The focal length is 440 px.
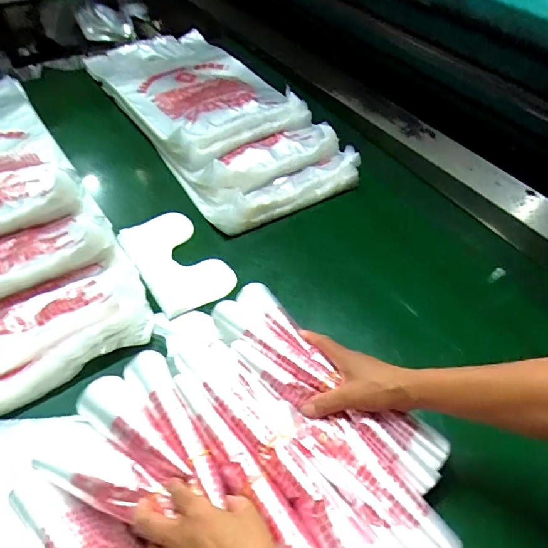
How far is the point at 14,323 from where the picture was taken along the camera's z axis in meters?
0.572

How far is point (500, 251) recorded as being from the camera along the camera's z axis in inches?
29.37

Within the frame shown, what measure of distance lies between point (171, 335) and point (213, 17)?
34.16 inches

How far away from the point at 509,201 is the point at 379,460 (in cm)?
50.1

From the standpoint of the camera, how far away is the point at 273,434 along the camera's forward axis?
0.435 m

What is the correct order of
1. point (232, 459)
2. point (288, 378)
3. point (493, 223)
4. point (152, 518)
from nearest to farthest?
point (152, 518) < point (232, 459) < point (288, 378) < point (493, 223)

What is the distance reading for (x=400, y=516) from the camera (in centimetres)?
40.0

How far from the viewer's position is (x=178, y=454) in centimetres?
42.0

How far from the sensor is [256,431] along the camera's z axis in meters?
0.436

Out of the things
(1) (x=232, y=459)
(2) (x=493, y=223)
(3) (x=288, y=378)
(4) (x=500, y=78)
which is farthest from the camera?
(2) (x=493, y=223)

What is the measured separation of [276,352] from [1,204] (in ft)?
1.533

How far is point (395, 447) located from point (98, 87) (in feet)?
2.973

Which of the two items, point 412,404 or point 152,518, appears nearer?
point 152,518

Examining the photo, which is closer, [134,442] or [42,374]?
[134,442]

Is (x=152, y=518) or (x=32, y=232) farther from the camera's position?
(x=32, y=232)

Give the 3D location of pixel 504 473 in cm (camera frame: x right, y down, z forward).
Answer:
(26.5, 22.9, 50.2)

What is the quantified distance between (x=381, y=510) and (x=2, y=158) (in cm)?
77.8

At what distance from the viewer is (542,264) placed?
70.7 centimetres

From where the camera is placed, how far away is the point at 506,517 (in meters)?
0.481

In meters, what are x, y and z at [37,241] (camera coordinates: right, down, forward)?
(-0.348, -0.048, 0.644)

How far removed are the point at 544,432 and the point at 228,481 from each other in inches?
11.18

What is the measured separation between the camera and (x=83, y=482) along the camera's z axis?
1.349 feet

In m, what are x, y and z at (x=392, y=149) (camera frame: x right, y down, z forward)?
(0.220, -0.232, 0.814)
